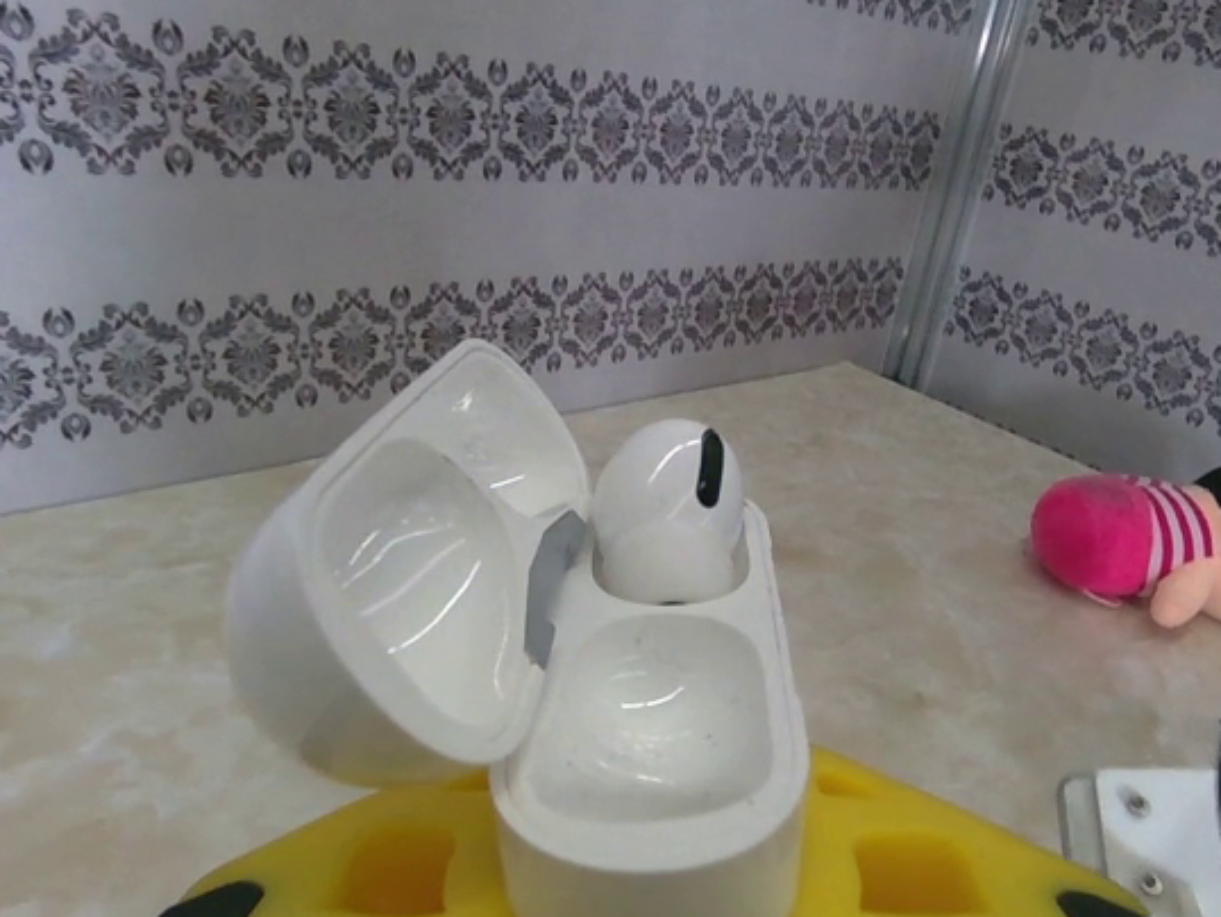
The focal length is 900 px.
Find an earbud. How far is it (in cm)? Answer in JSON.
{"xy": [668, 511], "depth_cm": 8.3}
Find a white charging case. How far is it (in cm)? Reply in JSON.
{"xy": [425, 629], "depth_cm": 6.1}
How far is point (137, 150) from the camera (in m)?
0.43
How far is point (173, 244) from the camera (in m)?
0.45
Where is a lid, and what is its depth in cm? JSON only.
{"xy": [389, 598], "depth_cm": 6.0}
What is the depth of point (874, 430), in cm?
72.7
